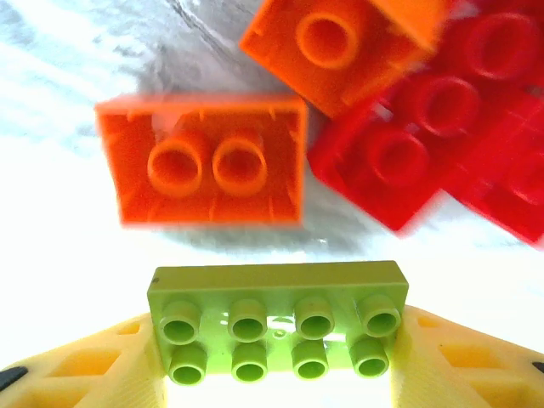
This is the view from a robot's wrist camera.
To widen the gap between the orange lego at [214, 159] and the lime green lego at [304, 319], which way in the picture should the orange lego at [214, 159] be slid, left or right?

left

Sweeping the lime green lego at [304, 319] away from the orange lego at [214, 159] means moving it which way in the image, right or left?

right

